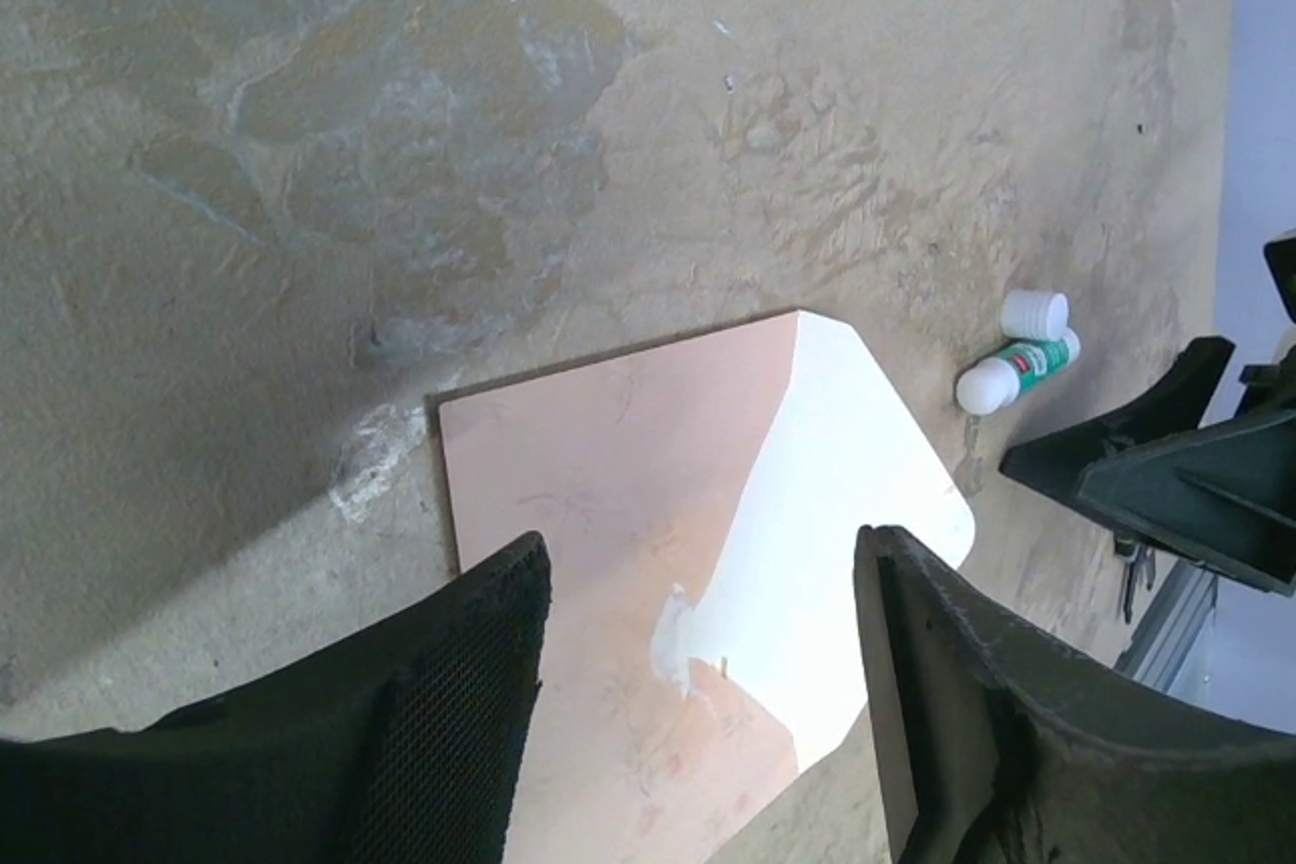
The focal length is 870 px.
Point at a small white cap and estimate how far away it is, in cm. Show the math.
Location: (1035, 310)
Edges: (1001, 313), (1067, 317)
Apparent span = sqrt((1067 - 1001)^2 + (317 - 313)^2) = 66 px
True span: about 2.6 cm
Distance from the camera = focal length * true span / apparent span = 870 * 2.6 / 66 = 34.3 cm
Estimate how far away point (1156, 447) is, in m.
0.307
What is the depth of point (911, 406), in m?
0.310
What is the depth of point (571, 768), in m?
0.210
